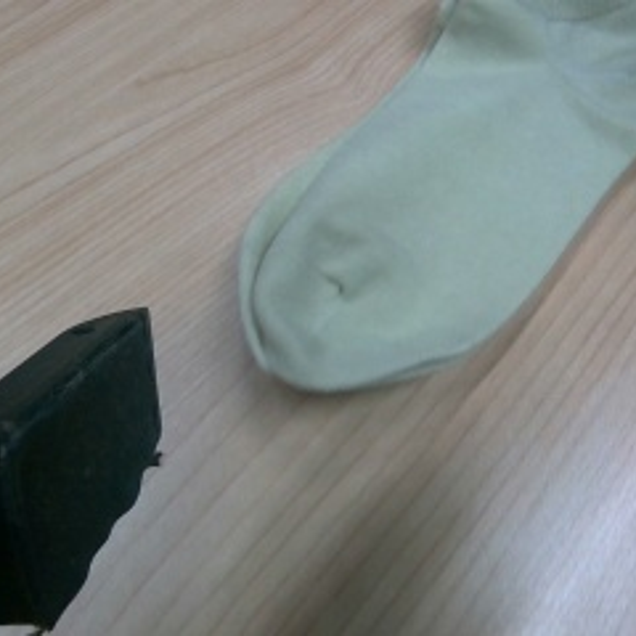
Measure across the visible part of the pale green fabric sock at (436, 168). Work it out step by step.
Real size ~ 7.8 cm
Edge pixels: (375, 111), (548, 272)
Apparent size = sqrt((548 - 375)**2 + (272 - 111)**2) = 236 px
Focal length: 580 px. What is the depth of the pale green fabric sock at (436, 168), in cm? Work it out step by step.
Depth = focal length * real size / apparent size = 580 * 7.8 / 236 = 19.2 cm
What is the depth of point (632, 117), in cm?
20.1
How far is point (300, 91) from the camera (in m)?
0.197
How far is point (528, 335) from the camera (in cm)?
16.3
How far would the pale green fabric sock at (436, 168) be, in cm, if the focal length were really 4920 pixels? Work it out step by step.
Depth = focal length * real size / apparent size = 4920 * 7.8 / 236 = 162.6 cm
